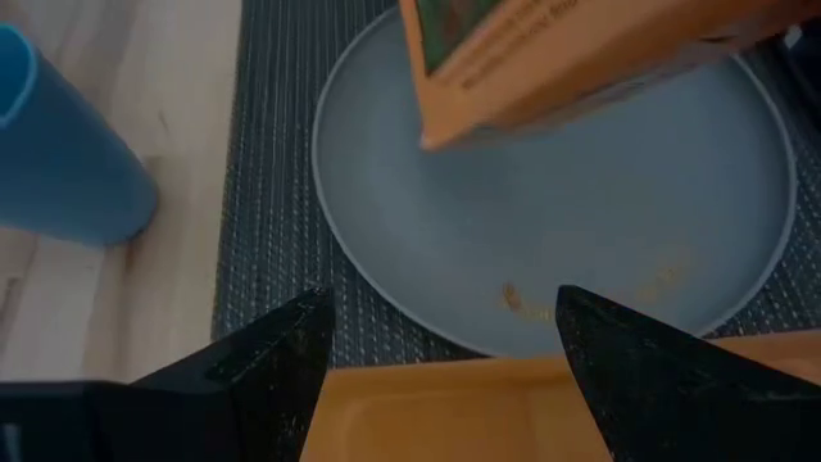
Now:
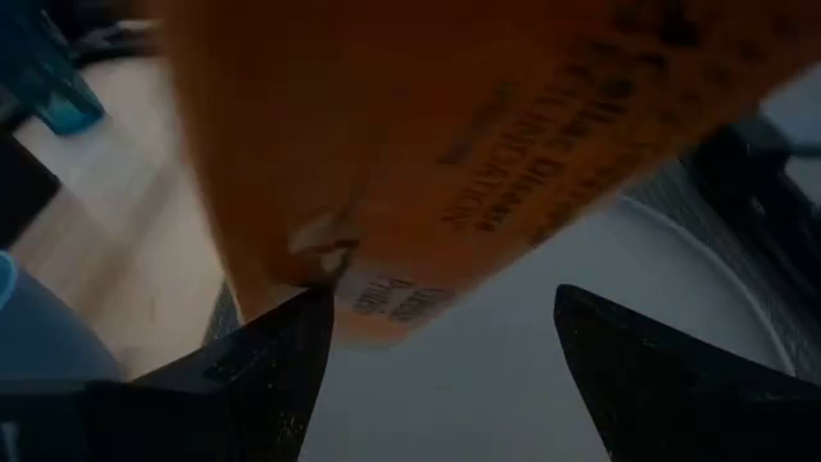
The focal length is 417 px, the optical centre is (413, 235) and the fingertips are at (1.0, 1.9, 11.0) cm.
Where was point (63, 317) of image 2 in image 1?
[92, 115]
